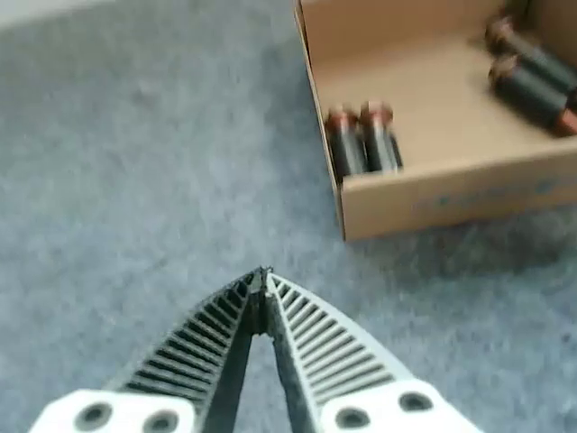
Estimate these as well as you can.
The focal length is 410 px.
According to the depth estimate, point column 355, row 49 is 28.5 cm from the camera.
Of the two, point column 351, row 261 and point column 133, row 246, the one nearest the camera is point column 351, row 261.
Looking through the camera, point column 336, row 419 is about 7.3 cm away.
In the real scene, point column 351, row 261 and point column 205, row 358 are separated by 12.8 cm, point to point.
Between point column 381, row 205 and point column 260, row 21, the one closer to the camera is point column 381, row 205.
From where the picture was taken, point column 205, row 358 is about 9.3 cm away.
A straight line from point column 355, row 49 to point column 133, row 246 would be 19.8 cm long.
